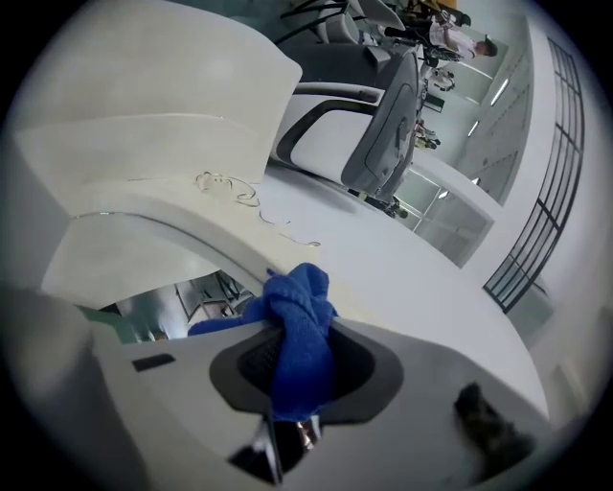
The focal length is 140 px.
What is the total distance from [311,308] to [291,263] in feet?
0.18

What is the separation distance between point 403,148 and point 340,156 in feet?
1.21

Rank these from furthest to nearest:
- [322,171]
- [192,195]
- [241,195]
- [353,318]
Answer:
[322,171], [241,195], [192,195], [353,318]

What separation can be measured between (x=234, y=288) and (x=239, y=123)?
53.46 inches

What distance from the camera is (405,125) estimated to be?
405 millimetres

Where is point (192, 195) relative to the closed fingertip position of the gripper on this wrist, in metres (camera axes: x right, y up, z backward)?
(-0.167, 0.129, -0.069)

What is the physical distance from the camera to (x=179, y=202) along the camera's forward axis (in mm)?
142

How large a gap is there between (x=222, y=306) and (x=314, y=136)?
1.79 meters

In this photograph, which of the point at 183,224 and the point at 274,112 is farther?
the point at 274,112

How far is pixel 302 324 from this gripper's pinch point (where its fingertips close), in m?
0.02

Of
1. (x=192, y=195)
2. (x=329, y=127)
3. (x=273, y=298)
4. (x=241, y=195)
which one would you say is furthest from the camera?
(x=329, y=127)

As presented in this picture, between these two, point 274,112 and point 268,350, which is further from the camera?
point 274,112

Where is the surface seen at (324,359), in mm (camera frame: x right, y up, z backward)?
(10, -70, -77)

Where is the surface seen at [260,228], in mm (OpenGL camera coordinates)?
(-59, 21, -172)

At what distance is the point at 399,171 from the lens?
1.04 meters

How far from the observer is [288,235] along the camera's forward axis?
0.613 feet

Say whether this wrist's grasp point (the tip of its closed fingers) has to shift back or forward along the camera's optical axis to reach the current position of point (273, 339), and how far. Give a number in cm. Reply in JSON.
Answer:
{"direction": "back", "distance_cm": 3.0}

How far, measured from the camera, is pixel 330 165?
536 millimetres

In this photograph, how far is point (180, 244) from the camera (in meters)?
0.16

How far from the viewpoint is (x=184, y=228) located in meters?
0.15

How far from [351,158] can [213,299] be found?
175.2 centimetres

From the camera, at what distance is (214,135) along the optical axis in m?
0.25

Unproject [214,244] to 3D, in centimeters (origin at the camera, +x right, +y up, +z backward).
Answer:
(-10.9, 0.2, -15.0)

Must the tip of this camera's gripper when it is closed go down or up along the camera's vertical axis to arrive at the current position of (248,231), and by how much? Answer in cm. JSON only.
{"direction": "up", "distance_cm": 6.9}

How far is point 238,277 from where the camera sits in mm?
158

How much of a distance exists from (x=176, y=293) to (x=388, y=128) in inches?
90.52
